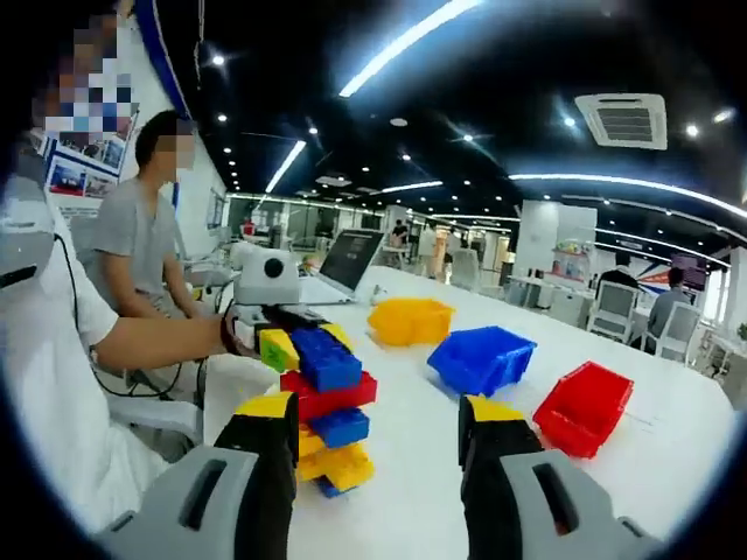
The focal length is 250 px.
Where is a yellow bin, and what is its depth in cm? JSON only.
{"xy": [409, 319], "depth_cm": 50.4}
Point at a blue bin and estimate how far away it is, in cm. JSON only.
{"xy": [481, 358], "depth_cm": 44.8}
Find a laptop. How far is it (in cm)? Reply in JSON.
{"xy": [350, 259], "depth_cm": 88.4}
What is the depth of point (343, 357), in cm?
15.6
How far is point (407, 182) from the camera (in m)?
5.038
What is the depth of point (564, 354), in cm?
52.0
